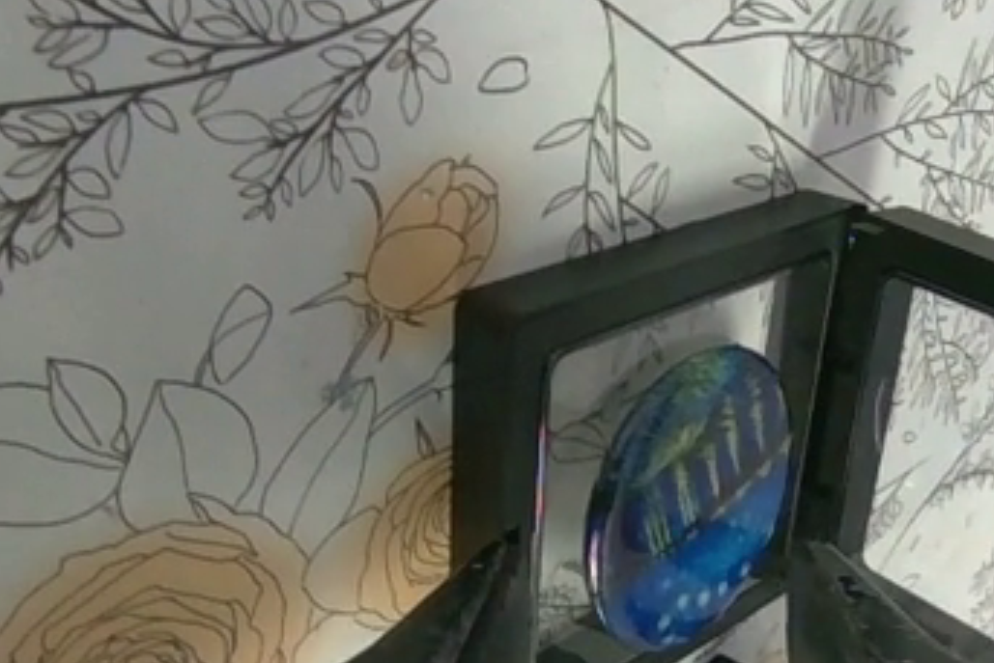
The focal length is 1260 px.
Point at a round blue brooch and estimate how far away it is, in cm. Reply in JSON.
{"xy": [699, 493], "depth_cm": 17.1}
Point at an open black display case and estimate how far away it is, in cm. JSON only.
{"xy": [931, 450], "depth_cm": 26.2}
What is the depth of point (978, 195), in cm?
23.2
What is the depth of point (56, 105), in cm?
10.4
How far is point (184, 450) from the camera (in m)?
0.127
